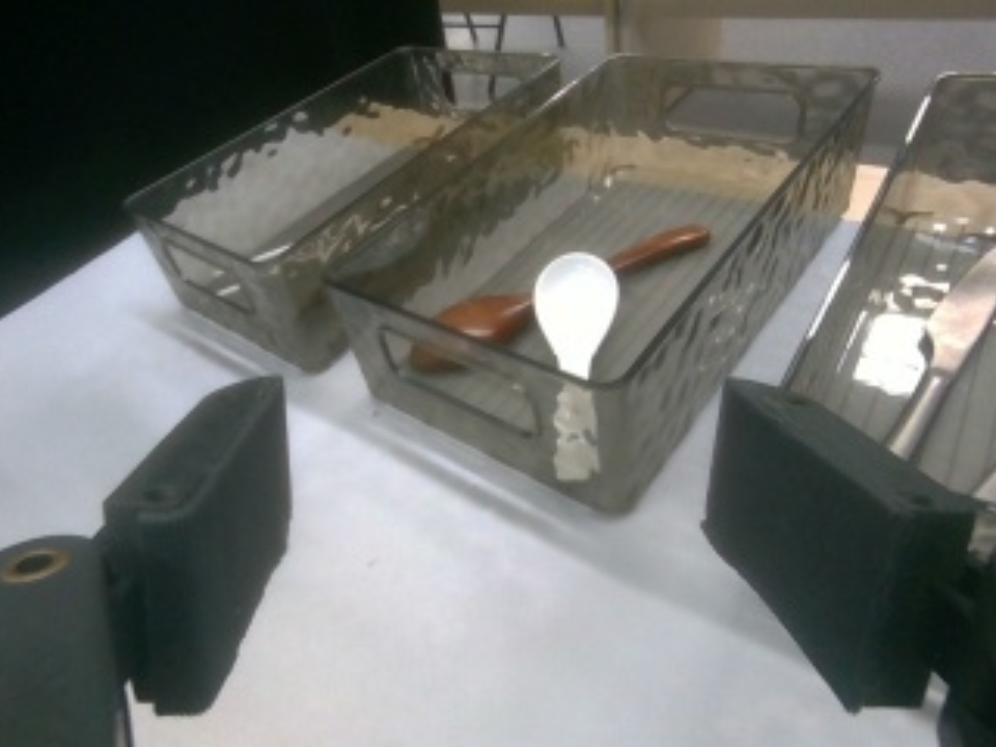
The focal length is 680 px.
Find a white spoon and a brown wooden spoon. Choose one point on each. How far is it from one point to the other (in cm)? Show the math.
White spoon: at (577, 281), depth ≈ 34.9 cm
Brown wooden spoon: at (490, 319), depth ≈ 34.9 cm
Offset in the image plane ≈ 4.9 cm
Depth offset = 34.9 − 34.9 = 0.0 cm
Distance = √(offset in the image plane² + depth offset²) = √(4.9² + 0.0²) = 4.9 cm
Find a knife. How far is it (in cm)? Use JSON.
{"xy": [963, 315], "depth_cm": 30.3}
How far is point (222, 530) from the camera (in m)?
0.072
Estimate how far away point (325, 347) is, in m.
0.371
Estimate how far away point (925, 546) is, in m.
0.064
